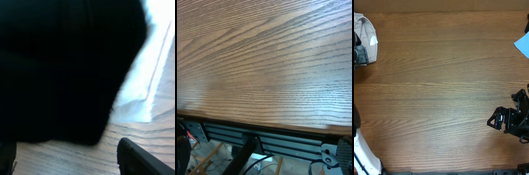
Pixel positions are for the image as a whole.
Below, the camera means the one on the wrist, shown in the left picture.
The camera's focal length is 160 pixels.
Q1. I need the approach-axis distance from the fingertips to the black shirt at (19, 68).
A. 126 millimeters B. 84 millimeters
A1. B

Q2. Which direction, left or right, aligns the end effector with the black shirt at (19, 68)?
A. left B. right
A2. A

